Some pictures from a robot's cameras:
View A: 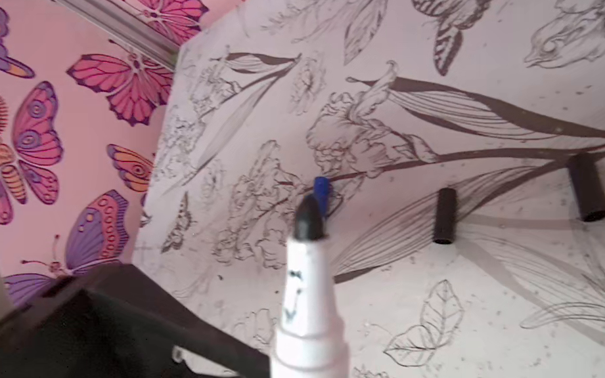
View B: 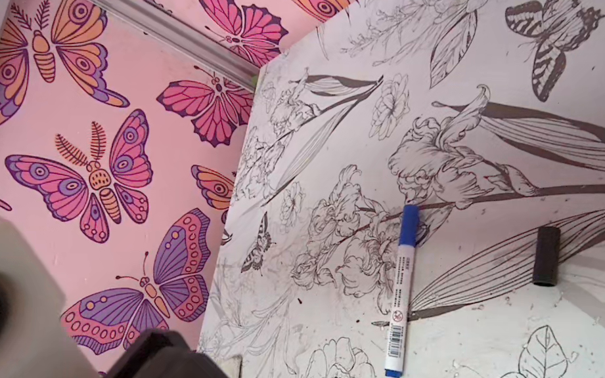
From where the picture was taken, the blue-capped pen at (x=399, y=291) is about 362 millimeters away.
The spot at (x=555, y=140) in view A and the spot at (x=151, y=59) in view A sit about 719 millimeters from each other.
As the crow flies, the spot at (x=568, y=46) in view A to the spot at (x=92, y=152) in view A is 684 millimeters.
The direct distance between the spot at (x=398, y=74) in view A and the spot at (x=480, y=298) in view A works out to 195 millimeters.
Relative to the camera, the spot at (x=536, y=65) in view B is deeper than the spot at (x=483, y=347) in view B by 48 millimeters.
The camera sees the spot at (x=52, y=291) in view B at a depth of 100 millimeters.
